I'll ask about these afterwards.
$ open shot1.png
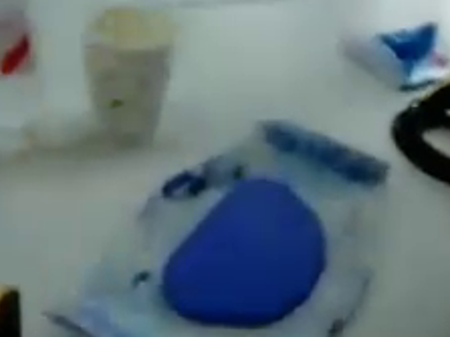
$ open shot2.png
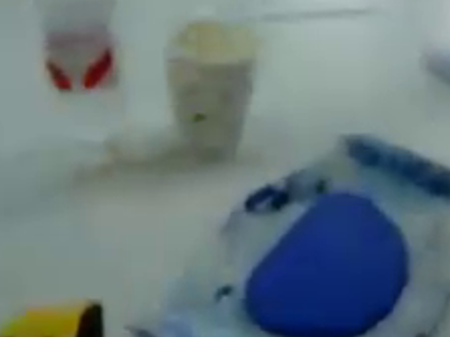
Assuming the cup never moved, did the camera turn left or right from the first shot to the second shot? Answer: left
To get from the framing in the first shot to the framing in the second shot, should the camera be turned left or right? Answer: left
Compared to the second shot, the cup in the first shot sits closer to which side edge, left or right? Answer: left
